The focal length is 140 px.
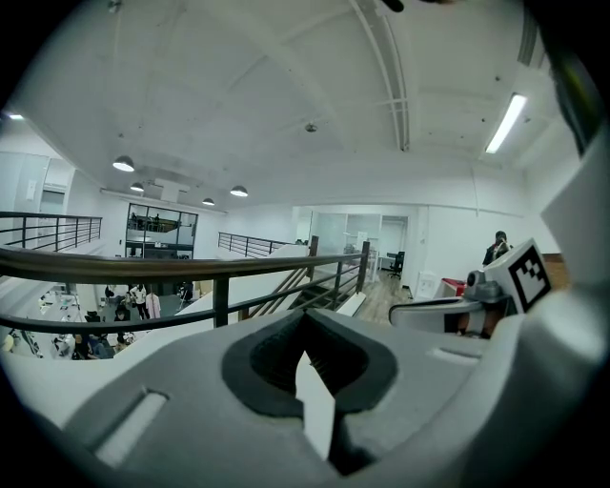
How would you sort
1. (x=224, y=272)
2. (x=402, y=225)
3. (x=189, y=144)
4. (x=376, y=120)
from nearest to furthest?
1. (x=224, y=272)
2. (x=376, y=120)
3. (x=189, y=144)
4. (x=402, y=225)

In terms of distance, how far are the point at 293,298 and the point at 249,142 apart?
441.2cm

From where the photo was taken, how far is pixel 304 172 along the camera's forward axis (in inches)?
170.04

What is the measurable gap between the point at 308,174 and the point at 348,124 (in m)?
1.955

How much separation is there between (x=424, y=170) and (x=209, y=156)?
6015 mm

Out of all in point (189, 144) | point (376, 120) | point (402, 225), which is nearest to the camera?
point (376, 120)

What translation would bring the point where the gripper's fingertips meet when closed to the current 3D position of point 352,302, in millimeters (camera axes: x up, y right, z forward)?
(-1153, 926, 2574)

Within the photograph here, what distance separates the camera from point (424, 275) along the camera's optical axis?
7.706 feet

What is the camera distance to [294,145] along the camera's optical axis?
342.4 cm

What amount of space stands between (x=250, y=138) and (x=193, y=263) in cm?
395.5

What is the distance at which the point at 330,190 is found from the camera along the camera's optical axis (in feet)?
12.939

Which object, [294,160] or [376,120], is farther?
[294,160]

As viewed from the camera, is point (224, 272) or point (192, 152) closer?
point (224, 272)

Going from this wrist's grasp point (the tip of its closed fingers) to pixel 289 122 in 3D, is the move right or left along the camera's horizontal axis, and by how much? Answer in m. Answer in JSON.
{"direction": "left", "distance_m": 0.368}

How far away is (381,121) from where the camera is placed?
228.4cm

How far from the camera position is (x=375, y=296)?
11.357 feet

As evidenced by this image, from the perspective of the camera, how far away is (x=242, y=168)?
4.387 metres

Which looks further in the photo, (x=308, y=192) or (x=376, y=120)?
(x=308, y=192)

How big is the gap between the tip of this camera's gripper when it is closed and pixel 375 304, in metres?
3.566

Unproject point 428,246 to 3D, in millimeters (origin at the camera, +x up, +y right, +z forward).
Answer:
(-88, 2843, 2735)

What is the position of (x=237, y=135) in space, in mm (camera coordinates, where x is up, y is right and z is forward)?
(2703, -1709, 2940)

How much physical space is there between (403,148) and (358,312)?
154.12 inches

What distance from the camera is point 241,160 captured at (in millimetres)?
4002

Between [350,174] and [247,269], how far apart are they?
390.3cm

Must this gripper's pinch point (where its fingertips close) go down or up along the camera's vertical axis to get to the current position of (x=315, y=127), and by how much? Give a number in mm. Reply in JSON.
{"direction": "up", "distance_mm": 2044}

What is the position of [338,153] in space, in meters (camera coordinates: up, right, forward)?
(2.507, 0.938, 3.627)

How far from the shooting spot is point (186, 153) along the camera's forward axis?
3.226m
